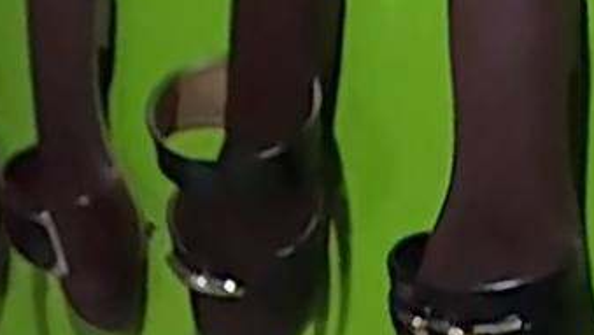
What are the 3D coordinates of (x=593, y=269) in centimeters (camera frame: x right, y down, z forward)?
(13.6, 4.7, 54.1)

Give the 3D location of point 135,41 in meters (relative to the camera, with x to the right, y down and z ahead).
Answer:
(-0.096, -0.076, 0.748)

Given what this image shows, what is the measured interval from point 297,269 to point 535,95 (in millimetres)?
182

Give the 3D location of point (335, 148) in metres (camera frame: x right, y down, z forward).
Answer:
(0.020, -0.010, 0.636)

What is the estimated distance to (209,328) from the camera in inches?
27.68

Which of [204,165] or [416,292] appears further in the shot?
[204,165]

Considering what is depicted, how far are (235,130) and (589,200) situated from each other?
198 mm

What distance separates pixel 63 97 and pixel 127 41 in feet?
0.172

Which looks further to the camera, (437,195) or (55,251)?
(55,251)

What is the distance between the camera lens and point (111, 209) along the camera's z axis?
2.412ft

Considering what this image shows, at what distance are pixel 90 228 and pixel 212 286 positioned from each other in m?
0.105

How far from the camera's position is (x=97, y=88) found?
739 mm

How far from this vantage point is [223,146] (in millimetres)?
652

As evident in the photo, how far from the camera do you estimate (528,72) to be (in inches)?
21.01

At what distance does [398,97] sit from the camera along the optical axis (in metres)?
0.587

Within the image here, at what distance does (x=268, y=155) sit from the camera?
0.632 metres

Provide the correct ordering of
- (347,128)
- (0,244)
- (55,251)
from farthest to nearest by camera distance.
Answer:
(0,244) > (55,251) > (347,128)

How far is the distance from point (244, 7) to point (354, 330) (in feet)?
0.605

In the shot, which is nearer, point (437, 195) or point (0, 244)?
point (437, 195)

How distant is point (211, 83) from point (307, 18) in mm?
75

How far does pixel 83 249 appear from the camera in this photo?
2.436 ft

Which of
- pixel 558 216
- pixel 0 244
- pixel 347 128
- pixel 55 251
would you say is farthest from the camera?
pixel 0 244

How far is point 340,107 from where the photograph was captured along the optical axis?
63.0cm
